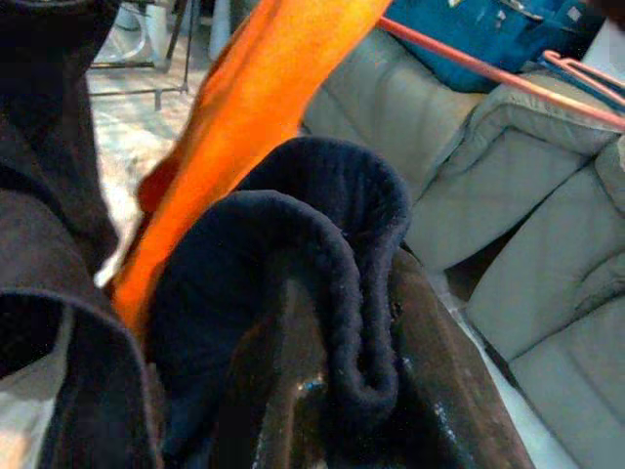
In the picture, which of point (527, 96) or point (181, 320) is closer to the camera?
point (181, 320)

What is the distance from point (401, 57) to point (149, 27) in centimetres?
80.0

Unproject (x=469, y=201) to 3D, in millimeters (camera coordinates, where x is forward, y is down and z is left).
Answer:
(899, -79, -349)

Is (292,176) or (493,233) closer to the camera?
(292,176)

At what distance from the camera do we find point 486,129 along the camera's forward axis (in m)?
0.802

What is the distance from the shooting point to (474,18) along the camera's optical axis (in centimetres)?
77.7

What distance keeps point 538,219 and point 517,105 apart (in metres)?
0.235

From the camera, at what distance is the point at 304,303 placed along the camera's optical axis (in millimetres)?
65

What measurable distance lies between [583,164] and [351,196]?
80.1 cm

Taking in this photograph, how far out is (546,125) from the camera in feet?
2.355

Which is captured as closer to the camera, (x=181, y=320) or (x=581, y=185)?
(x=181, y=320)

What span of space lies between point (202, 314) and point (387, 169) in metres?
0.066

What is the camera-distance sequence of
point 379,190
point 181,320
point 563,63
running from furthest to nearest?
point 563,63, point 181,320, point 379,190

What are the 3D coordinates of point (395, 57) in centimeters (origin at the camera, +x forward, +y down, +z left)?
(92.9, -42.4, -18.6)

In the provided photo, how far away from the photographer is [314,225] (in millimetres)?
73

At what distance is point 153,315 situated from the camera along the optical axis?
0.386 feet

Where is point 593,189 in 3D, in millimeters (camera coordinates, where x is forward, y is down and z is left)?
(700, -85, -495)

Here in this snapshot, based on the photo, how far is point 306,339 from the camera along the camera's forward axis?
60mm

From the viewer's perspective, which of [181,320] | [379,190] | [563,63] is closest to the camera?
[379,190]

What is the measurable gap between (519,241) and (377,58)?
53.7cm

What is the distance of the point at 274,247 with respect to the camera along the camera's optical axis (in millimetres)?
87

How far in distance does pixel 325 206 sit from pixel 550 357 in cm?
92.1

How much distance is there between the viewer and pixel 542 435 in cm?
89.8
